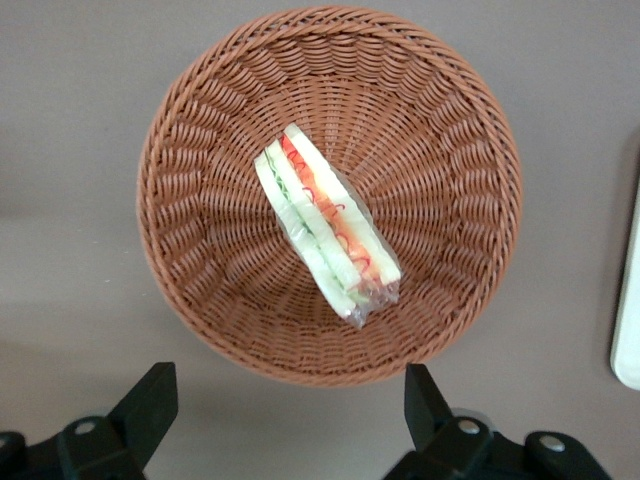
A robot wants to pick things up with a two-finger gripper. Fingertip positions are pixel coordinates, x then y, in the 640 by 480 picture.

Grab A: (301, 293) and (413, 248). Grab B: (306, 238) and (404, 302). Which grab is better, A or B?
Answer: A

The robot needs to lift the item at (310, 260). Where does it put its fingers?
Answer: [[302, 271], [374, 212]]

